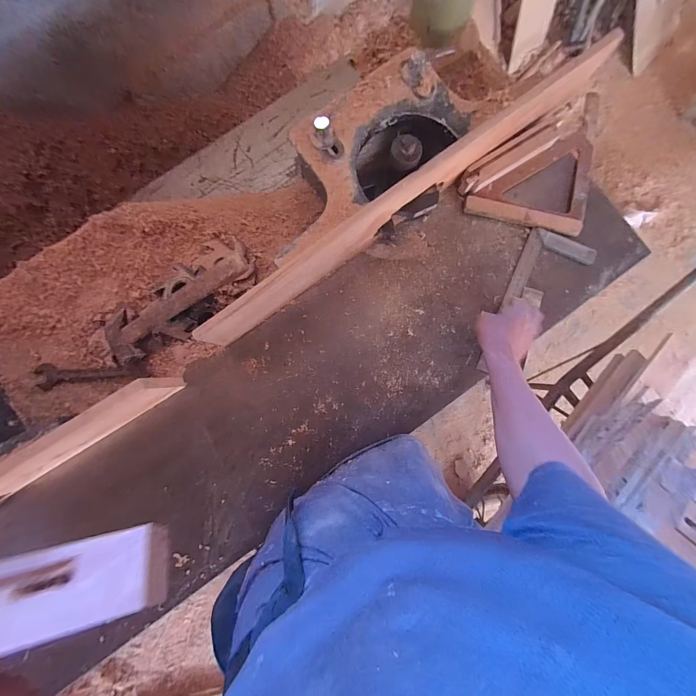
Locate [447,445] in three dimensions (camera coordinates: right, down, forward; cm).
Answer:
(44.4, 43.6, 138.3)

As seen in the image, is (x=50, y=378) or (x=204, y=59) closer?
(x=50, y=378)

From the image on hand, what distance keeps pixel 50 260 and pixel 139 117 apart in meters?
0.752

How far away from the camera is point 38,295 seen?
23.66 inches

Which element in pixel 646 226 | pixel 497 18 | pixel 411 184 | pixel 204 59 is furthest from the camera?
pixel 646 226

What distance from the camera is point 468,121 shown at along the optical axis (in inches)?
19.66

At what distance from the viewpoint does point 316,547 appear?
12.58 inches

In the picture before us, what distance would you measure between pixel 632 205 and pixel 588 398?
1.110m

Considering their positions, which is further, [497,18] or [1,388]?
[497,18]

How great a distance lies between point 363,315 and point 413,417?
21.5 cm

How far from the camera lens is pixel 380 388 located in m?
0.587

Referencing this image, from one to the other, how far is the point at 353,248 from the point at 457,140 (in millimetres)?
234

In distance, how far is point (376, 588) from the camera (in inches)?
9.48

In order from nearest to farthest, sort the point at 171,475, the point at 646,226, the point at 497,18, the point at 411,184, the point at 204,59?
the point at 411,184, the point at 171,475, the point at 204,59, the point at 497,18, the point at 646,226

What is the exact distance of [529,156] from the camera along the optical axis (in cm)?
59.5

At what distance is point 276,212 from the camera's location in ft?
1.989

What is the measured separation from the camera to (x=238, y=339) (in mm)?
585

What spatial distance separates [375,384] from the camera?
58.7cm

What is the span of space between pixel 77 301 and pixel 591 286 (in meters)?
0.997

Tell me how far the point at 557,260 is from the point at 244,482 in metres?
0.736

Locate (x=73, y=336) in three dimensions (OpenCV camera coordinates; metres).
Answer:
(-0.524, -0.022, 0.592)

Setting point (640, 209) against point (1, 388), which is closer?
point (1, 388)

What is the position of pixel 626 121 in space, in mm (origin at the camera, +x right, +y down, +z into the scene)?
(1261, -1025, 1407)
